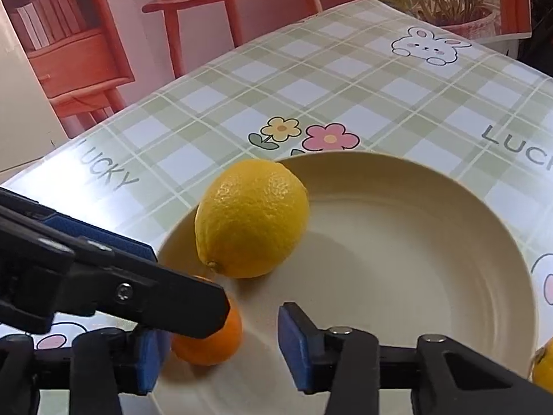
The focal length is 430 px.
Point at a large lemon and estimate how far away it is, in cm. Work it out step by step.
Location: (253, 216)
Edges: (218, 272), (283, 165)
Size in pixels = sqrt((283 - 218)^2 + (272 - 165)^2) = 125 px
Physical size: about 6.2 cm
Depth = focal length * physical size / size in pixels = 430 * 6.2 / 125 = 21.3 cm
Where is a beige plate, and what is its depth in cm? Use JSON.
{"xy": [424, 253], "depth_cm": 21.1}
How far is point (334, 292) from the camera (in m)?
0.21
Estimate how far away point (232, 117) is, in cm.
34.3
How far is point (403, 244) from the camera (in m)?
0.22
